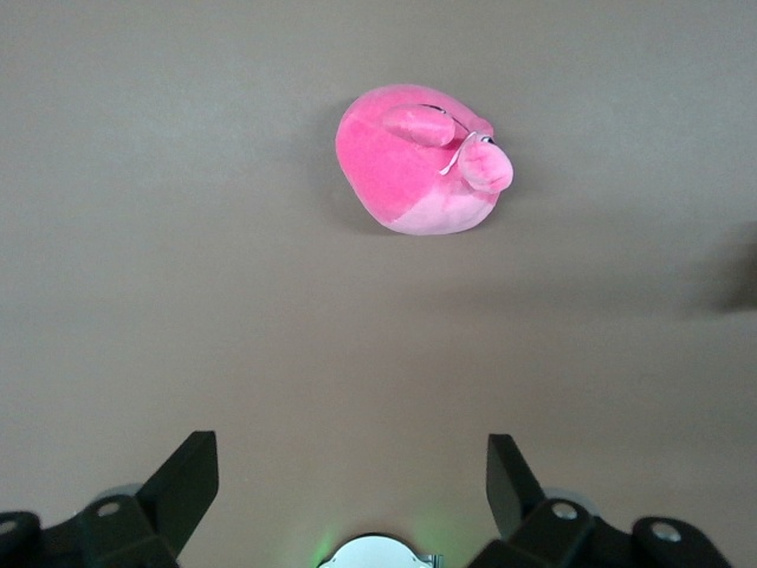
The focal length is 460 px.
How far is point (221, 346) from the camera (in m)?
0.63
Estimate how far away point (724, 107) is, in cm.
54.9
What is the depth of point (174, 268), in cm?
60.5
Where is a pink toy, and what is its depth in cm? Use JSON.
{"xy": [421, 162], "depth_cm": 42.1}
